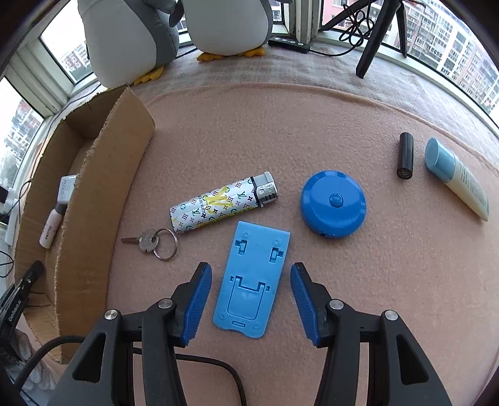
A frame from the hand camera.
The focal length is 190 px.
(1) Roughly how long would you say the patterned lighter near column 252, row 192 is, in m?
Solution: 0.081 m
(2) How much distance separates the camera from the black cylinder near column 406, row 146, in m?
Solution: 0.132 m
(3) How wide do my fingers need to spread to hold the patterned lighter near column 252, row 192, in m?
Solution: 0.022 m
